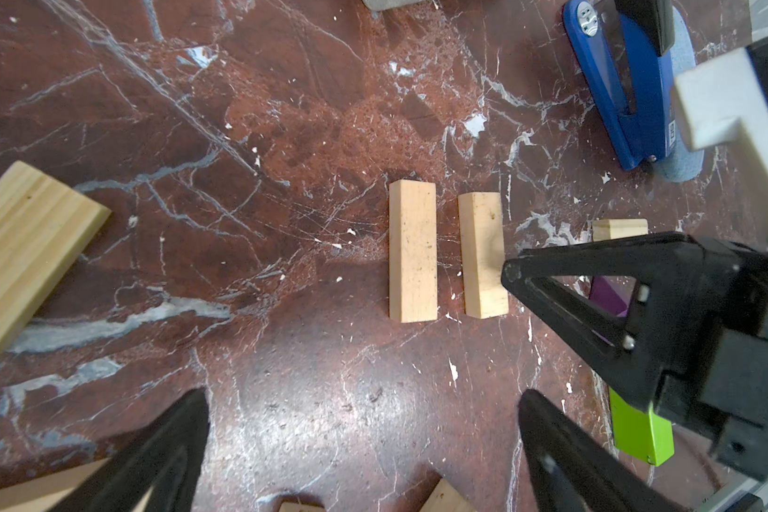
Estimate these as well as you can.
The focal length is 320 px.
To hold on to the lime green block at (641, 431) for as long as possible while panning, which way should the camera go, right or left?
Right.
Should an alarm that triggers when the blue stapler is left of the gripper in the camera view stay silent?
Yes.
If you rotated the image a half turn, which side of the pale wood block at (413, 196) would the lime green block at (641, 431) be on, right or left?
Left.
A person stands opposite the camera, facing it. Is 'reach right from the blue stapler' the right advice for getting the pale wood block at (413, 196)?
Yes.
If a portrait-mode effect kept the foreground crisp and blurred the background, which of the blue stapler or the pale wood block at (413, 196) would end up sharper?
The pale wood block.
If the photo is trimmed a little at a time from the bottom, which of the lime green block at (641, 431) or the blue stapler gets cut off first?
The lime green block.
